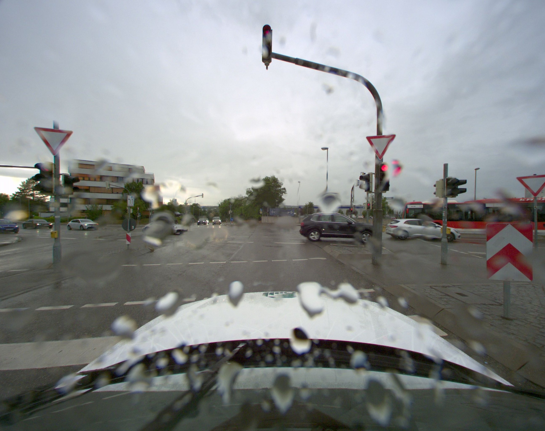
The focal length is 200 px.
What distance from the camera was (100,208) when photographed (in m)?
56.2

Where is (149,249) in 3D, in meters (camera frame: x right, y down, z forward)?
(-5.74, 1.56, 9.20)

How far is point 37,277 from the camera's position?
5.30m

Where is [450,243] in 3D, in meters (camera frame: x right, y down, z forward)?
(2.56, 0.43, 2.99)

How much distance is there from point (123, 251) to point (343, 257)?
8986mm

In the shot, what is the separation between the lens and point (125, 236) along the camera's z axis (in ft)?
28.4

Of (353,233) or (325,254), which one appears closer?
(325,254)

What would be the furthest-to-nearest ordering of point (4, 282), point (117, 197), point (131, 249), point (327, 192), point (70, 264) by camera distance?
1. point (117, 197)
2. point (327, 192)
3. point (131, 249)
4. point (70, 264)
5. point (4, 282)

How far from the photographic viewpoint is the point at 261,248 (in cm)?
964

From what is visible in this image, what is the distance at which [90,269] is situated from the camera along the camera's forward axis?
19.8 ft

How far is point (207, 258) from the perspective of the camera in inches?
300

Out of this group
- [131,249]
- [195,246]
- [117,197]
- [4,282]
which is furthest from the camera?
[117,197]

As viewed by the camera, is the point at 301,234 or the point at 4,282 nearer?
the point at 4,282

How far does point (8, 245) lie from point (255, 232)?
15.9m

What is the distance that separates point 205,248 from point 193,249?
57 centimetres

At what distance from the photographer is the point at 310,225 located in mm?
12230

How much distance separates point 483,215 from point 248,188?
159 feet

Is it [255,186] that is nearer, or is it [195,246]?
[195,246]

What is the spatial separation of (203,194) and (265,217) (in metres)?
14.1

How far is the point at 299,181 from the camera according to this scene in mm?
38973

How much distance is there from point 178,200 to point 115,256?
33.1 m

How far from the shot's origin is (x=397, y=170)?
616cm

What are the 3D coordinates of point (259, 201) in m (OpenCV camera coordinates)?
(-4.38, -3.15, 52.30)
